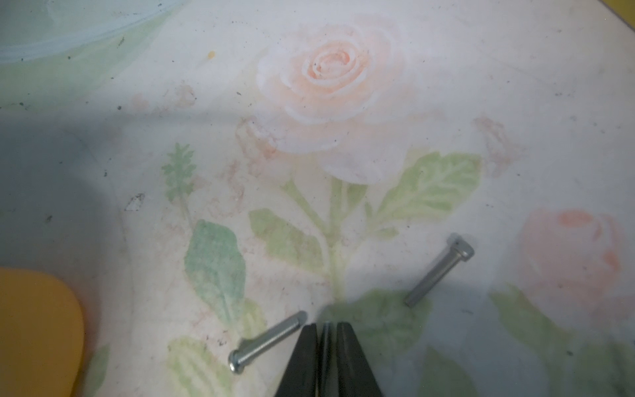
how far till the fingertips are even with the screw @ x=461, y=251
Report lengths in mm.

about 18 millimeters

